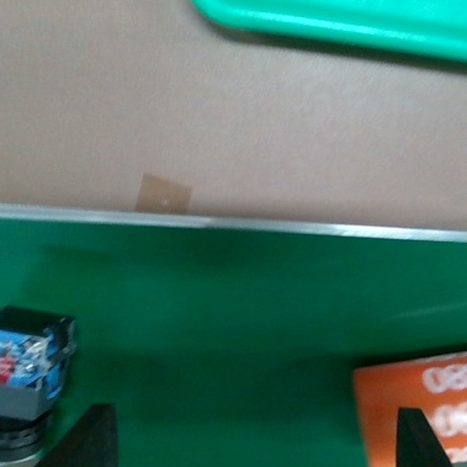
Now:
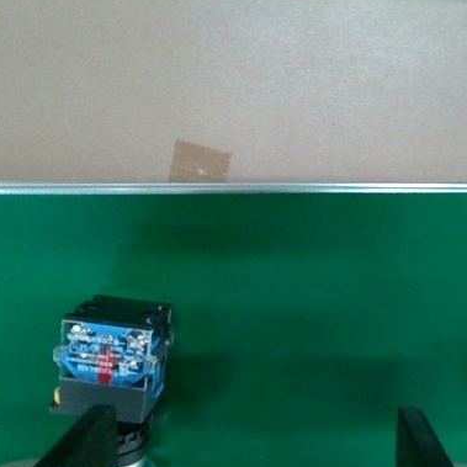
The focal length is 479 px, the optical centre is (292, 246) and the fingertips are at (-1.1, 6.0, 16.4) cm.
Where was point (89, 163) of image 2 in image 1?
[63, 188]
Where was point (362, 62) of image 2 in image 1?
[311, 116]
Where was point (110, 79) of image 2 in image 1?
[87, 116]
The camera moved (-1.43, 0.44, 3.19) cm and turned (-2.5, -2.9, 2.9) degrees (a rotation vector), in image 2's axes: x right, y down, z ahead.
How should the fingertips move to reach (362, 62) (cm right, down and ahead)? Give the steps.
Same point in image 1: (311, 116)
Lens distortion: small
Corrected for the turn = (311, 116) rotated by (2.5, 2.9, -2.9) degrees = (328, 91)
Parallax in x = 328 − 362 = -34 px
Pixels from centre = 328 − 292 = 36 px
Depth = (focal length × move right − pixels from centre × move ahead) / parallax = (479 × (-1.43) − 36 × 3.19) / (-34) = (-684.97 − 114.84) / (-34) = -799.81 / (-34) = 23.5 cm
Right of the camera = (x − centre x) × depth / focal length = (362 − 292) × 23.5 / 479 = 3.4 cm
Down from the camera = (y − centre y) × depth / focal length = (62 − 246) × 23.5 / 479 = -9.0 cm
Offset = (right, down, depth) − fingertips = (3.4, -9.0, 23.5) − (-1.1, 6.0, 16.4) = (4.5, -15.0, 7.1) cm
Between the fingers? no
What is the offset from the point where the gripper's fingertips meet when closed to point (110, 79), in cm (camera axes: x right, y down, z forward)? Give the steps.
Same point in image 1: (87, 116)
Lens distortion: small
Corrected for the turn = (87, 116) rotated by (2.5, 2.9, -2.9) degrees = (106, 106)
Parallax in y = 106 − 79 = 27 px
Pixels from centre = 106 − 246 = -140 px
Depth = (focal length × move down − pixels from centre × move ahead) / parallax = (479 × 0.44 − (-140) × 3.19) / 27 = (210.76 − (-446.6)) / 27 = 657.36 / 27 = 24.3 cm
Right of the camera ≈ -9.4 cm
Down from the camera ≈ -8.6 cm
Offset = (right, down, depth) − fingertips = (-9.4, -8.6, 24.3) − (-1.1, 6.0, 16.4) = (-8.3, -14.6, 7.9) cm
Between the fingers? no
